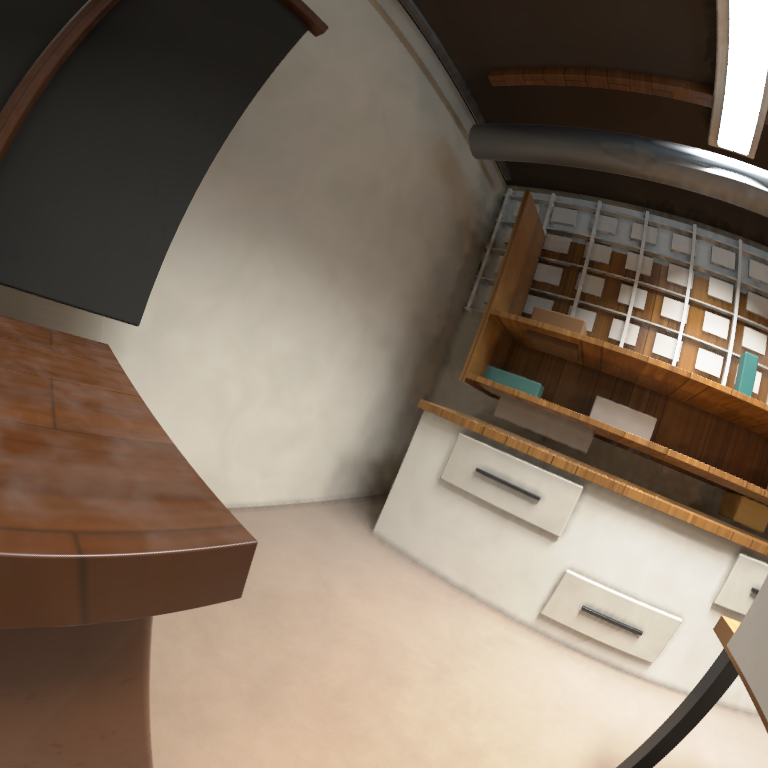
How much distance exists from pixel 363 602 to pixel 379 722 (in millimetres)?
687

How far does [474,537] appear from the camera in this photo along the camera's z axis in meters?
1.899

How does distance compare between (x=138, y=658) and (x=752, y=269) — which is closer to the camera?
(x=138, y=658)

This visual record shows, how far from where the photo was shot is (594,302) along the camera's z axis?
241.4cm

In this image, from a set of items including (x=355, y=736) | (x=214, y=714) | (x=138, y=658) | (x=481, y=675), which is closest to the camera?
(x=138, y=658)

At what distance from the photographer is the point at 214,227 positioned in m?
1.285

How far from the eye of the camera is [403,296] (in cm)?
244.1

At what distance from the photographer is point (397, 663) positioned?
111.2 centimetres

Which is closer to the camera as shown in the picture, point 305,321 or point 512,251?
point 305,321

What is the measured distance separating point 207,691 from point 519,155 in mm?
2869

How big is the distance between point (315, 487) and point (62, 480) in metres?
2.307

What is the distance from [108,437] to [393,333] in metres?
2.289

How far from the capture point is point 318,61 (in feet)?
4.130

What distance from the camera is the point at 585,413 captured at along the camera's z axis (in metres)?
2.334

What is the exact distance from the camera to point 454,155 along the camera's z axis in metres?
2.337

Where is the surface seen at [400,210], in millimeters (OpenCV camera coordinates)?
(105, -1102, 2116)

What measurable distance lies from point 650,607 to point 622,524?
512 millimetres

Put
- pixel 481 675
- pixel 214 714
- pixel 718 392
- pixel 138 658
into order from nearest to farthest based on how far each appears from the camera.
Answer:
pixel 138 658, pixel 214 714, pixel 481 675, pixel 718 392

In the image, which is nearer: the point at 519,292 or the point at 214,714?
the point at 214,714

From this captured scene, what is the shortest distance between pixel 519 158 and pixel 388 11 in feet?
4.179

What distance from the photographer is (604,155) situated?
4.755 feet

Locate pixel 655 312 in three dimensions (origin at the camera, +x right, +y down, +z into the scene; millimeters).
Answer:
(2026, -534, 2133)

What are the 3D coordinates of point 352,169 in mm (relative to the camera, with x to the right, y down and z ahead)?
(-170, -1158, 1711)
